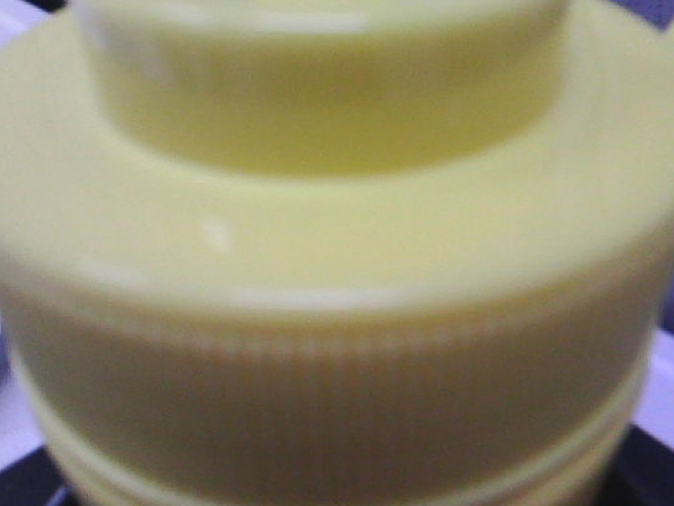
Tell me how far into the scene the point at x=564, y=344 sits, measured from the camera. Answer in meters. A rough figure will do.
Somewhere near 0.08 m.

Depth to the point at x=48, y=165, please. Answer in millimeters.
Approximately 76 mm.

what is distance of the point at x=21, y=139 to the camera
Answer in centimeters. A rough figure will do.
Depth: 8 cm.

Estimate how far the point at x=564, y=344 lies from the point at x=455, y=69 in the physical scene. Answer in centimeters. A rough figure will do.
Roughly 5 cm in a straight line.

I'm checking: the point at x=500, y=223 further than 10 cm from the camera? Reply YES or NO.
NO.

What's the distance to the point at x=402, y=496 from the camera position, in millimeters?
Its depth is about 66 mm.

